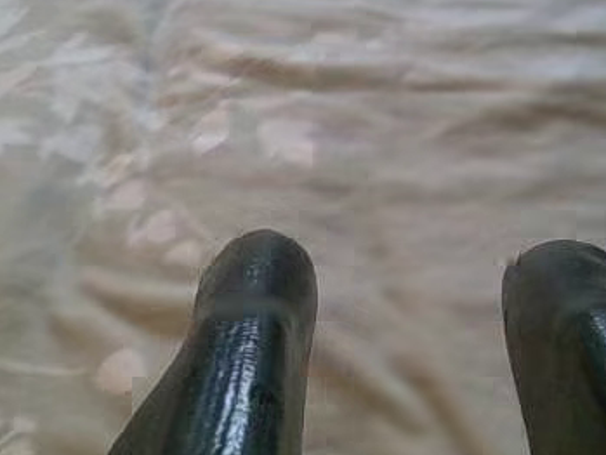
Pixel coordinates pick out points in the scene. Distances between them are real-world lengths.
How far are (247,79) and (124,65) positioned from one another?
0.073 meters

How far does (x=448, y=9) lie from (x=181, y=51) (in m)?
0.168

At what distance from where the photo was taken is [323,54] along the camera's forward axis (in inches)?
16.41

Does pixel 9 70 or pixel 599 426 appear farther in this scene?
pixel 9 70

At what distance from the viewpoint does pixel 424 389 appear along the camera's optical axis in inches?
11.34

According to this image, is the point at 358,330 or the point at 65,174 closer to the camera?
the point at 358,330

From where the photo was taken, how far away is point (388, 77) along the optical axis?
40.3cm

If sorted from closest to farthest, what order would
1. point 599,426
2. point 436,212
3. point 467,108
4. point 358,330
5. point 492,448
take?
1. point 599,426
2. point 492,448
3. point 358,330
4. point 436,212
5. point 467,108

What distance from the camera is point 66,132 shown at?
0.384 metres

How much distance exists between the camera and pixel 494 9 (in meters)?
0.440

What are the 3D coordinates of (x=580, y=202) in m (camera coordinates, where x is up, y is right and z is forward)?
(0.013, 0.139, 0.344)

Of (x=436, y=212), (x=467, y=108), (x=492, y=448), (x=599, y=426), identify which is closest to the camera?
(x=599, y=426)

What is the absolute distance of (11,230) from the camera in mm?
347

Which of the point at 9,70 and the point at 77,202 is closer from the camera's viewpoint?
the point at 77,202

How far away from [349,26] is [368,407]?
0.245 metres

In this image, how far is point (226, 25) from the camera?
436mm

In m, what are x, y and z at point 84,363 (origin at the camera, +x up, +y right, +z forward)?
(-0.058, -0.093, 0.305)

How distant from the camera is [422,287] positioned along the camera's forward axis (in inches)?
12.50

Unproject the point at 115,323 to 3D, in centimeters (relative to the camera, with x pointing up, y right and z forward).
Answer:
(-4.2, -8.2, 31.5)

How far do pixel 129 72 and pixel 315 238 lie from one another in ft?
0.528

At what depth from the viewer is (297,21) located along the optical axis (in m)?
0.437

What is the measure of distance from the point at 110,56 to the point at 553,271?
0.379 metres
